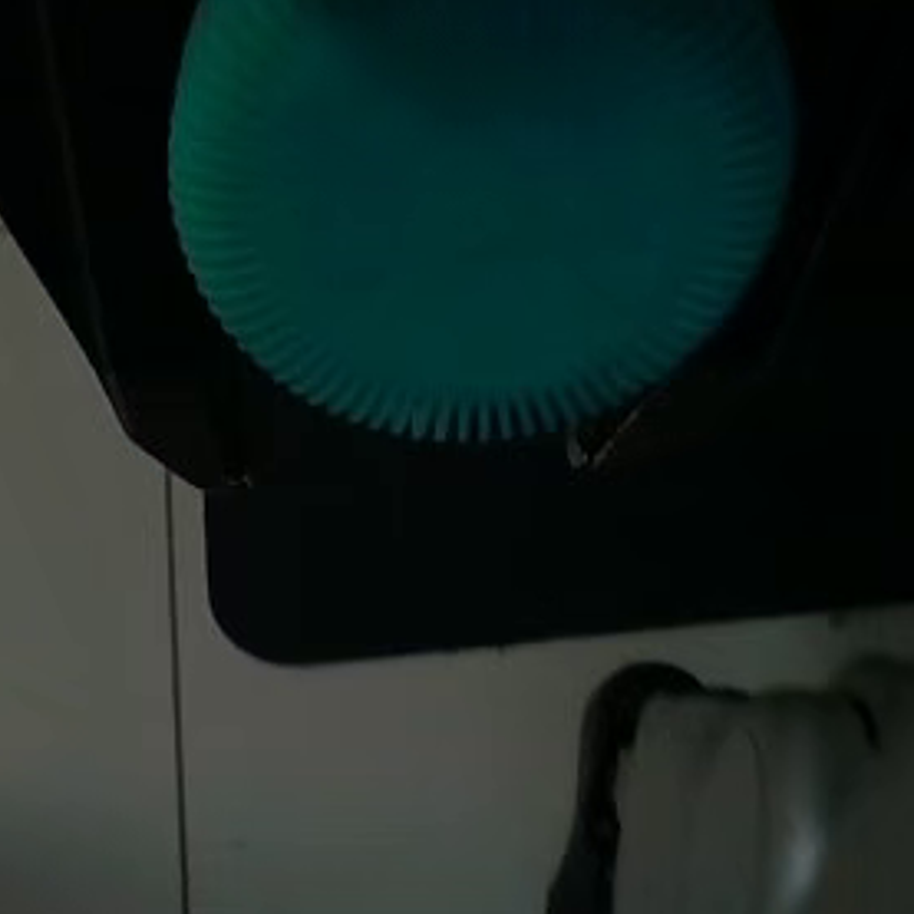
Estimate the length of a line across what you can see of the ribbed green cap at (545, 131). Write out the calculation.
Real size ≈ 3.3 cm
Opposite edges: (173, 131), (796, 131)
Apparent size = 796 - 173 = 623 px
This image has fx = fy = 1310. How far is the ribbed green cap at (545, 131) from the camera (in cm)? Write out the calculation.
Distance = focal length · real size / apparent size = 1310 · 3.3 / 623 = 6.9 cm
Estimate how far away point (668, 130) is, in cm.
6.8
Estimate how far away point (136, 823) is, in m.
0.618
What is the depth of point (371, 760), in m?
0.615
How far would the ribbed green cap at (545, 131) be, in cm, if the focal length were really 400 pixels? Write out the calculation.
Distance = focal length · real size / apparent size = 400 · 3.3 / 623 = 2.1 cm
